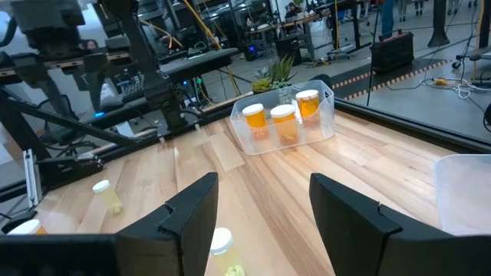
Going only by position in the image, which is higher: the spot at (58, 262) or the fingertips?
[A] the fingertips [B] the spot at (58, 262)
[A]

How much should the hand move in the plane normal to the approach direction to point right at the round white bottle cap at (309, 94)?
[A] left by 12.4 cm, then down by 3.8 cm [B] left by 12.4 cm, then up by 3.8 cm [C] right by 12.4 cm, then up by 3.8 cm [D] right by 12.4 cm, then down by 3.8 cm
[D]

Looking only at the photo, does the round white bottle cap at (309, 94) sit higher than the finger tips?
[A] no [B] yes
[B]

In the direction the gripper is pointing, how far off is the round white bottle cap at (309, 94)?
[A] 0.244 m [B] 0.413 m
[B]

